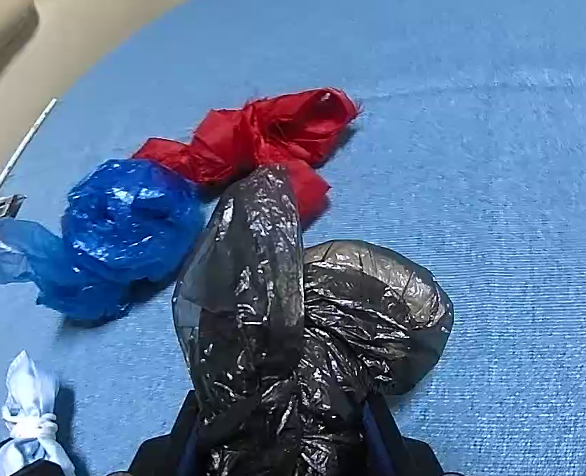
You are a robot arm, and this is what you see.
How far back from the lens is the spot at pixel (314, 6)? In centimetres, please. 36.6
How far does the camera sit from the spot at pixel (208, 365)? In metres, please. 0.097
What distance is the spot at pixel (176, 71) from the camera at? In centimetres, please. 40.0
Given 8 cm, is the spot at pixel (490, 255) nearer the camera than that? Nope
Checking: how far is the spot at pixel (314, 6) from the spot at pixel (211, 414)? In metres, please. 0.380
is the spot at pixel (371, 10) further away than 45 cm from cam Nope
